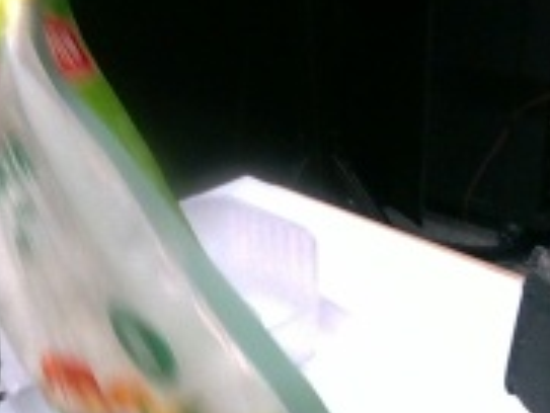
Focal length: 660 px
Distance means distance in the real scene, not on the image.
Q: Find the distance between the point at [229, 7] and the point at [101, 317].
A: ~1.4 m
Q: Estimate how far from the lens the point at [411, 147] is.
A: ~1.7 m
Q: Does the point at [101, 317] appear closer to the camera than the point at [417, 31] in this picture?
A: Yes
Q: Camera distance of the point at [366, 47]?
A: ~1.6 m
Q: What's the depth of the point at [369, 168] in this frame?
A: ~1.8 m
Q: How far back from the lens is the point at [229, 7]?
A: ~1.5 m
